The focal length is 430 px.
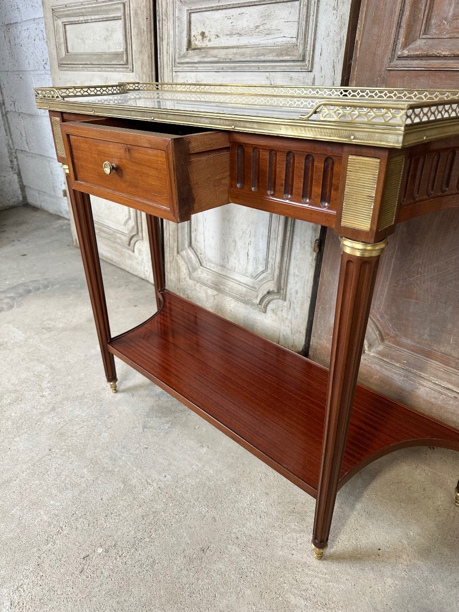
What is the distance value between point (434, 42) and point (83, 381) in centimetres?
141

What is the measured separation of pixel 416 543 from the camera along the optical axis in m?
1.00

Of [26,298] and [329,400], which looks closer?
[329,400]

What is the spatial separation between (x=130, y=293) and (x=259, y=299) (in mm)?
823

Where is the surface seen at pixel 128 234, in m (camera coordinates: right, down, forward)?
(-0.51, -0.36, 2.17)

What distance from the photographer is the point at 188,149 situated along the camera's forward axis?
730mm

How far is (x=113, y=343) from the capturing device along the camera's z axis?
4.57ft

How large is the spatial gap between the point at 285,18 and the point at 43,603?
153cm

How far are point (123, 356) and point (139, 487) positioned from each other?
1.29ft

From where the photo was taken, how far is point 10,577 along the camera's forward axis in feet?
3.04

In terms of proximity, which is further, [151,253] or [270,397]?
[151,253]

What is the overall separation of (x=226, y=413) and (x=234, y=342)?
1.13 ft

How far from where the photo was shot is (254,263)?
153 centimetres

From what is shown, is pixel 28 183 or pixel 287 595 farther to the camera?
pixel 28 183

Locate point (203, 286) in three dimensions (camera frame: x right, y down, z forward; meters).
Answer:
(-0.11, -0.08, 1.79)

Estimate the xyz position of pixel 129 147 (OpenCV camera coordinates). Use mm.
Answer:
(-188, -300, 808)

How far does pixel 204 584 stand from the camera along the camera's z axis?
0.92 m

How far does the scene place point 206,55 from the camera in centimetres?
140

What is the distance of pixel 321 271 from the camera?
1321 mm

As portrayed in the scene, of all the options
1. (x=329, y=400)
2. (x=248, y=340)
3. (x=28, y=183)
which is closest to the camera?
(x=329, y=400)

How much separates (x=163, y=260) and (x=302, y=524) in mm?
1251

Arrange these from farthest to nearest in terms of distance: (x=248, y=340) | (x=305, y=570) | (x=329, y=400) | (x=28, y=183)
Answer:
(x=28, y=183) > (x=248, y=340) > (x=305, y=570) > (x=329, y=400)

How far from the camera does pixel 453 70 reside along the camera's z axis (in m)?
0.91
